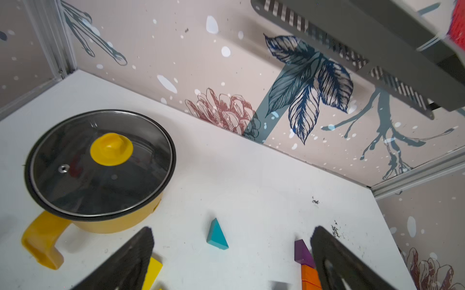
Operator: how far forward along the gripper's axis is the purple triangular block located at x=302, y=256 relative to the finger tips
Answer in mm.
Robot: 159 mm.
Operator: Move the jaws to point at the purple triangular block located at x=302, y=256: how far each way, in mm?
Robot: Right: 163 mm and down: 298 mm.
